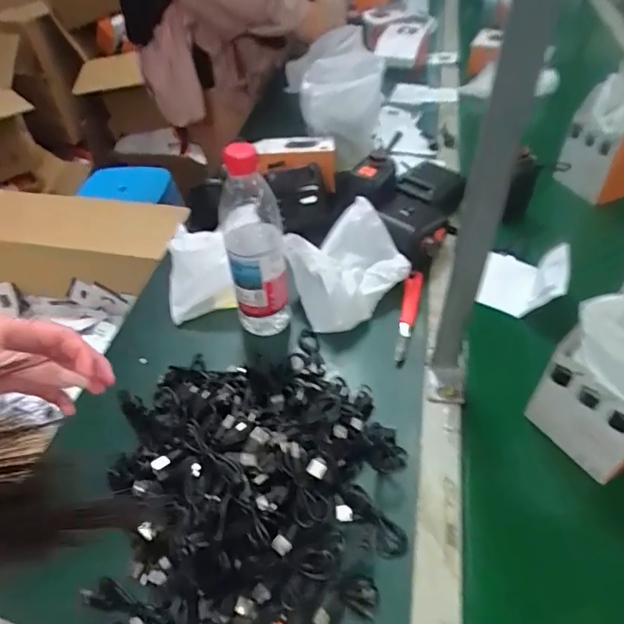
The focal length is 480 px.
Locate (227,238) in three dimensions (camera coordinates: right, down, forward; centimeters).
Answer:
(-10.0, -8.5, 58.6)

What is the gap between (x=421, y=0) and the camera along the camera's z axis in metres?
1.599

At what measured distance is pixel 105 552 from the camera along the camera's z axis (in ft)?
1.467

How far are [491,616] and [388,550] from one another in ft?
0.600

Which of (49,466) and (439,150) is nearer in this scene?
(49,466)

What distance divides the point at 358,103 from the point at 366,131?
0.087 meters

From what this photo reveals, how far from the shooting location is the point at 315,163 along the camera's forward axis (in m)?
0.748

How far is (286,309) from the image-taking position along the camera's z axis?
0.620 m

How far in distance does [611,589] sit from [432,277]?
0.416 meters

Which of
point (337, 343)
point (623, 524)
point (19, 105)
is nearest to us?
point (623, 524)

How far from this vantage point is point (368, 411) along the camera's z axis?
521 millimetres

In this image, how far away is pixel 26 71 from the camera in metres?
1.737

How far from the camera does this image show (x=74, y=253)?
0.863 meters

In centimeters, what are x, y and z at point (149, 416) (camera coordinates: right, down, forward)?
(-17.4, 11.3, 50.9)

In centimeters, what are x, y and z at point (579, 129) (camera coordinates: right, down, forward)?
(40.7, -27.3, 76.2)

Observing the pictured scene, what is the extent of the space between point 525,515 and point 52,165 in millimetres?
2175

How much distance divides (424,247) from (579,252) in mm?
219

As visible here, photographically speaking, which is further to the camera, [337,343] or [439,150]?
[439,150]

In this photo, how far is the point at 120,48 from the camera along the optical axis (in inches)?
67.75

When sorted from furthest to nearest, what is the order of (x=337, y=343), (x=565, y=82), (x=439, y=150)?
(x=565, y=82)
(x=439, y=150)
(x=337, y=343)

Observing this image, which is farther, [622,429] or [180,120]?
[180,120]

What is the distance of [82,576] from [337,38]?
1.011 metres

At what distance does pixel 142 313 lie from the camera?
0.655m
